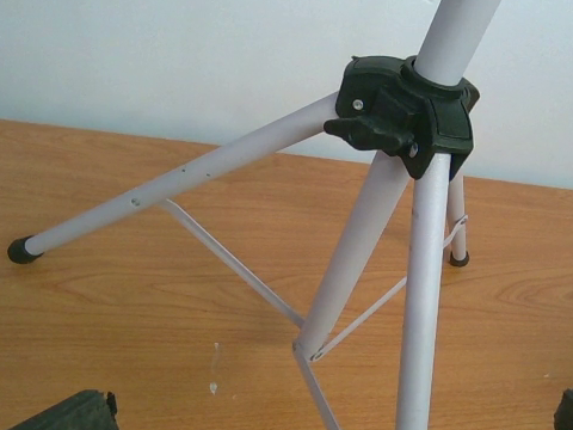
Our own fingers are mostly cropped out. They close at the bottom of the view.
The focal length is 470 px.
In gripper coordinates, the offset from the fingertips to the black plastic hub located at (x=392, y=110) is 0.022 meters right, 0.045 meters up and 0.108 meters forward.
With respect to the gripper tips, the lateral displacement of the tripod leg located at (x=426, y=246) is 0.036 meters right.
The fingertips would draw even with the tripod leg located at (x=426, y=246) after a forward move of 0.091 meters.
